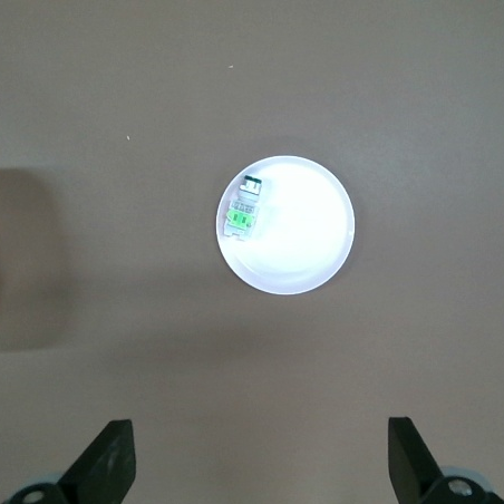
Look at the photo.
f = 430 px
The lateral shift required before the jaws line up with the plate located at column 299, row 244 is 0.027 m right.
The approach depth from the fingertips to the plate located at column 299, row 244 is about 0.437 m.
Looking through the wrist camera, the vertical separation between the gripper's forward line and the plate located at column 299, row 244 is 0.043 m up.
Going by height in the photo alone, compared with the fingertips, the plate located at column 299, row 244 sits higher.
